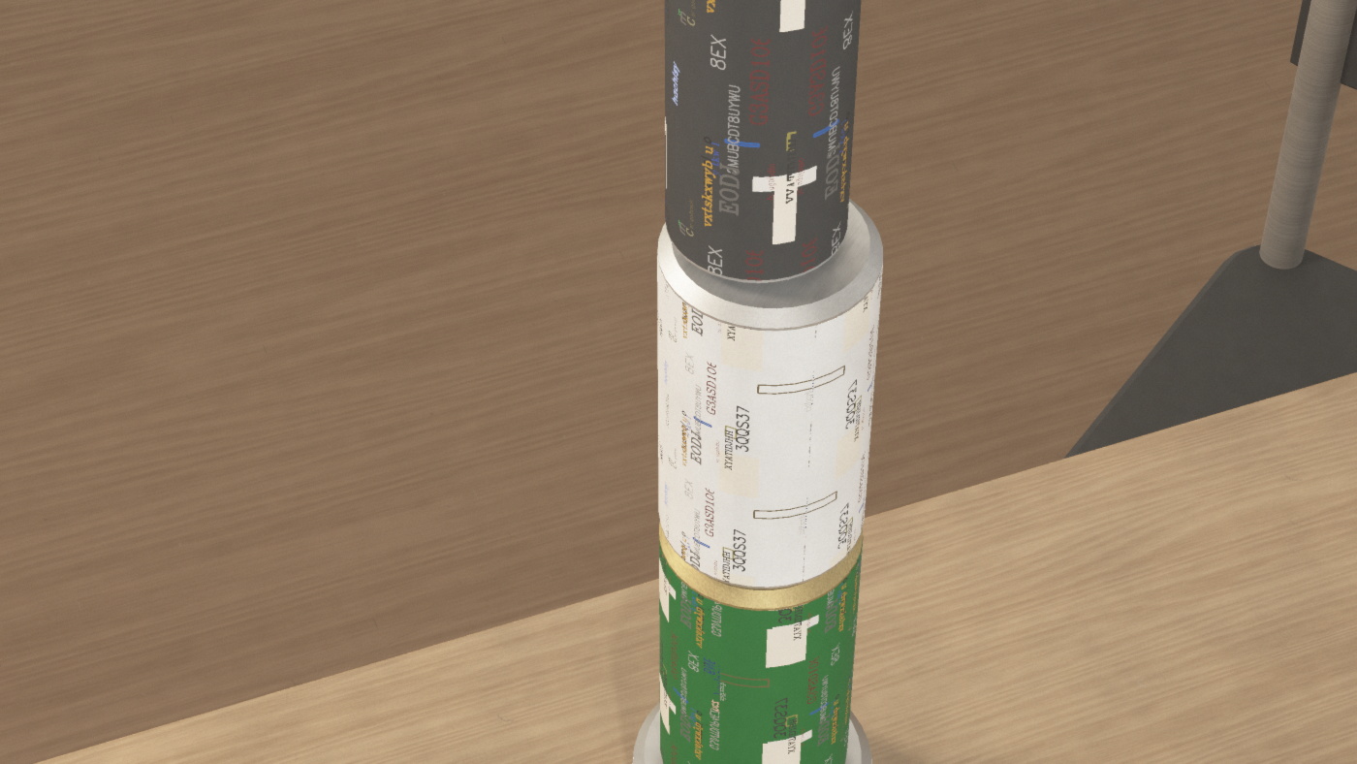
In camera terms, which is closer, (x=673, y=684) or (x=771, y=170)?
(x=771, y=170)

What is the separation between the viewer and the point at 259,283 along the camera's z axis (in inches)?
96.68

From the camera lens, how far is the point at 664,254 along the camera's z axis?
2.630 ft

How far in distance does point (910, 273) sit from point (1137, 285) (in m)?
0.202

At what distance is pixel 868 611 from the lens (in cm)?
106.6

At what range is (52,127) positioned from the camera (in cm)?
260.6

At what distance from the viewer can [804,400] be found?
80.6cm

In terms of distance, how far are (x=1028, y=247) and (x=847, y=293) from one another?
1.725 metres

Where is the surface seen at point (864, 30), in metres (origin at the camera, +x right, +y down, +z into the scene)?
(0.183, -0.346, 2.711)

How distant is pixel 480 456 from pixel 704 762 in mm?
1387

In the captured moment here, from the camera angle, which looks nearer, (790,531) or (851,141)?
(851,141)

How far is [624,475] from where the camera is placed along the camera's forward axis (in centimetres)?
229.3

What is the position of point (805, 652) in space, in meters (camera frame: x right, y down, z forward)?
(0.041, 0.087, 0.889)

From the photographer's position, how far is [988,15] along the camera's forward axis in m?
2.728

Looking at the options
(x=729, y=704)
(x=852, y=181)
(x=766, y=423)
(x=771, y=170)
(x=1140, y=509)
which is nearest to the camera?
(x=771, y=170)

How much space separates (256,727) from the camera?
102.7cm

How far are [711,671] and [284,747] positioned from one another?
203 mm

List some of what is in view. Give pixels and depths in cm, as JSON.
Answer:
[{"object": "can", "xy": [767, 412], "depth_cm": 80.7}]
